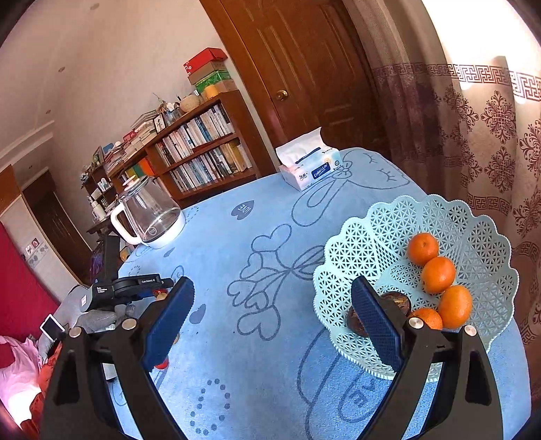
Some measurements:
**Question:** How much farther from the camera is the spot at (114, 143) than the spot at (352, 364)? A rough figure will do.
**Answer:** about 1.58 m

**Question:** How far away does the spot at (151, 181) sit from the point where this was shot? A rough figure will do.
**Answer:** about 0.53 m

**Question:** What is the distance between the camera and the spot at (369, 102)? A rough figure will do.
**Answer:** about 1.07 m

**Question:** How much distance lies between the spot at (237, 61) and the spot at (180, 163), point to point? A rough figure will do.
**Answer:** about 0.85 m

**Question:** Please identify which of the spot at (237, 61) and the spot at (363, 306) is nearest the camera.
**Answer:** the spot at (363, 306)

